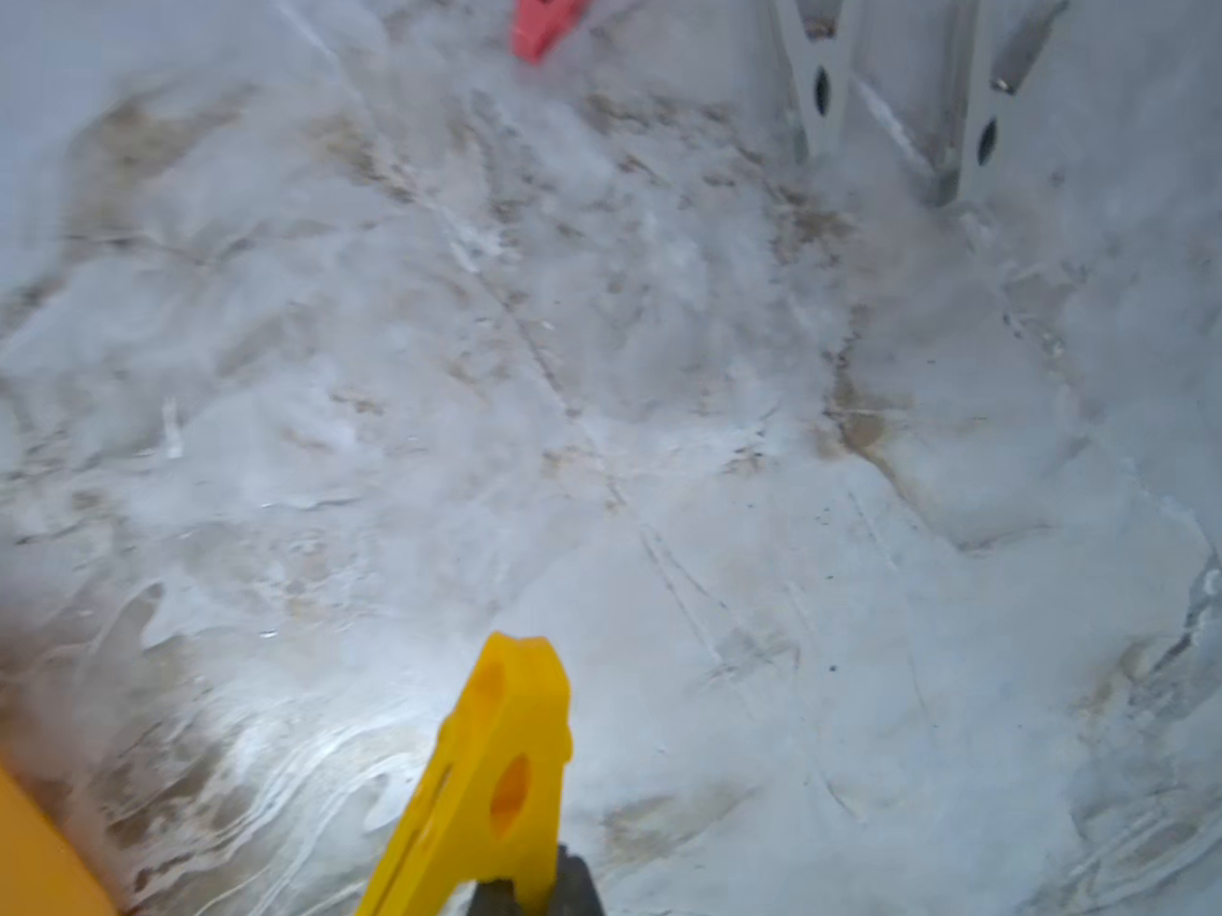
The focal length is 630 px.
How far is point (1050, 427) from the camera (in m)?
0.200
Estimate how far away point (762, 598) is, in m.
0.208
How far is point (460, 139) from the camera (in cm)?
18.1
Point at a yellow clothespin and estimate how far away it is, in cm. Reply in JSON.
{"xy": [477, 831], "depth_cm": 8.0}
